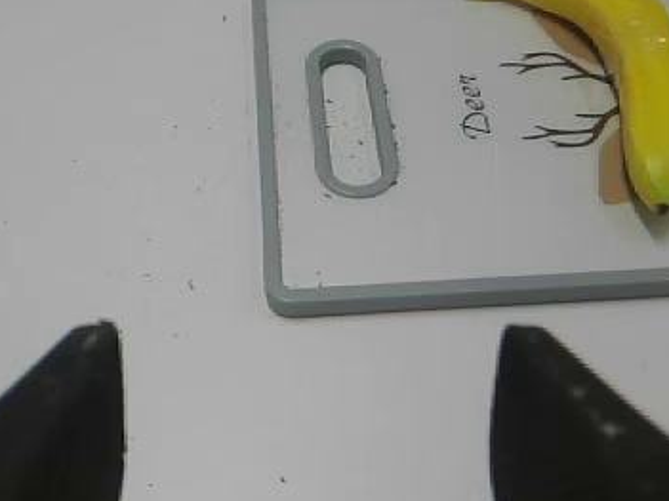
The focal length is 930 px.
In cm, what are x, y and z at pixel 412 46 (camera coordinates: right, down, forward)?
(4.4, -11.5, 52.3)

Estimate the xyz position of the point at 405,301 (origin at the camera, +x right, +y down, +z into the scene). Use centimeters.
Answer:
(3.1, 2.3, 42.5)

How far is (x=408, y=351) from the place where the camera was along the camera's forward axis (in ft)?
1.351

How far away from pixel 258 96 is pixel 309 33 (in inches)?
2.26

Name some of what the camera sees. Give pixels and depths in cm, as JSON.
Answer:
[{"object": "board", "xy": [473, 269], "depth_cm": 43.4}]

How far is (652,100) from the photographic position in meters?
0.456

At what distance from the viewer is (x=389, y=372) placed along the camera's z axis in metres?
0.406

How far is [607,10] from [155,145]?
0.248m

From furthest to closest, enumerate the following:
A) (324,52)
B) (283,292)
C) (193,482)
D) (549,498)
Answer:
(324,52) > (283,292) > (193,482) > (549,498)

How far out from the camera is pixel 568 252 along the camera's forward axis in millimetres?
441

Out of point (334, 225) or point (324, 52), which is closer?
point (334, 225)

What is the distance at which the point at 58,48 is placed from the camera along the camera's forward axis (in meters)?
0.523

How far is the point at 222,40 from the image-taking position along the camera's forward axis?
0.528 m

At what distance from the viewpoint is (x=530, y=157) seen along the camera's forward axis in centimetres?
47.4

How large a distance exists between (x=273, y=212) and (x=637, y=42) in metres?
0.204

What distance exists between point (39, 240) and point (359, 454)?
0.598 feet

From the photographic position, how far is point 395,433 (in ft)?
1.281

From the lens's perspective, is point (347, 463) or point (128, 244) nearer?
point (347, 463)
